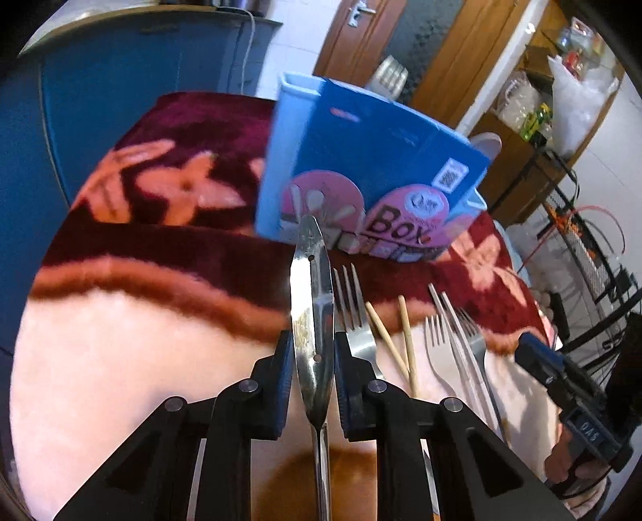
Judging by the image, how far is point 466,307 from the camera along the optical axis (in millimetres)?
204

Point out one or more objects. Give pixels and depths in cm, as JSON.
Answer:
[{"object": "steel spoon", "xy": [312, 304], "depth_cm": 11.4}, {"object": "blue-and-white utensil holder box", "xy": [361, 160], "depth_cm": 12.5}, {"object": "fork", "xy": [353, 316], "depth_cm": 15.6}]

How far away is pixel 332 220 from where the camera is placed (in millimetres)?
162

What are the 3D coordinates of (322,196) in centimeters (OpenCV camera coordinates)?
(0.4, -4.7, 14.5)

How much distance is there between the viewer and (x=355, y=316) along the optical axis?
6.15 inches

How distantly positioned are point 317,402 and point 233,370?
51mm

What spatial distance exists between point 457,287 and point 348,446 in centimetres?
17.8

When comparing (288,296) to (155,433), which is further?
(288,296)

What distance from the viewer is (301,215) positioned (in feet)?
0.52

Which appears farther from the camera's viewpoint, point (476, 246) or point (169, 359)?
point (476, 246)

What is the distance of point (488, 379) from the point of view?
0.543ft

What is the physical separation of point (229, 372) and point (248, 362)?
0.01 metres

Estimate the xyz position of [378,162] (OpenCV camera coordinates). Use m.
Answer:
(0.036, -0.063, 0.126)

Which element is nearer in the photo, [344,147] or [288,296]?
[344,147]

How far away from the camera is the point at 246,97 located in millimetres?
330

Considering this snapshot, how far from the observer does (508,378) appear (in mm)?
174

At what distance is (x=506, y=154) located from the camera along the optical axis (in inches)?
27.44

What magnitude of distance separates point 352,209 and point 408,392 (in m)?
0.13
